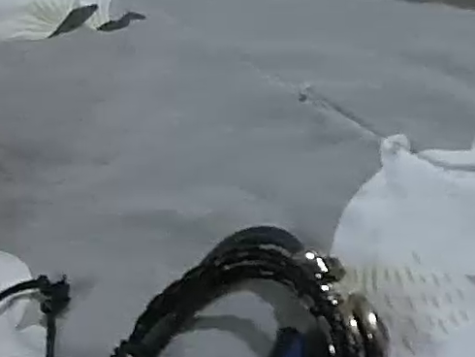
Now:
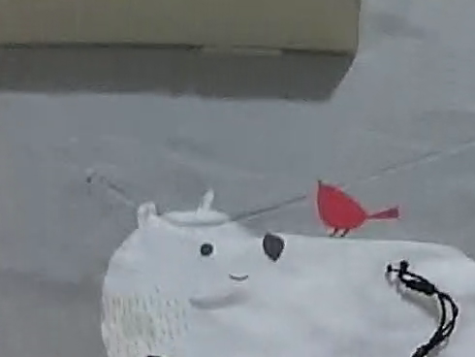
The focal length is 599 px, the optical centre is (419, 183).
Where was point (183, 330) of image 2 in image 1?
[460, 318]
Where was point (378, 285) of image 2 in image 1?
out of view
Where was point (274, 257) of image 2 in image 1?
out of view
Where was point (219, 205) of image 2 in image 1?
out of view
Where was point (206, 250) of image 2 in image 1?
out of view
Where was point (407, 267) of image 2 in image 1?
out of view
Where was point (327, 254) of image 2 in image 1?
out of view
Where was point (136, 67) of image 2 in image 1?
out of view
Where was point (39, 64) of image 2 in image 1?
out of view
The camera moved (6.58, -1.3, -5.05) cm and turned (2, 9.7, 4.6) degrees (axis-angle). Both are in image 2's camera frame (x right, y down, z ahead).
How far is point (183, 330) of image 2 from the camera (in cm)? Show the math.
Same point in image 1: (460, 318)
Lens distortion: too large to triangulate
Depth: about 18.0 cm
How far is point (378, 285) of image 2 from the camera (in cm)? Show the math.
Same point in image 1: out of view, so can't triangulate
Depth: about 19.7 cm
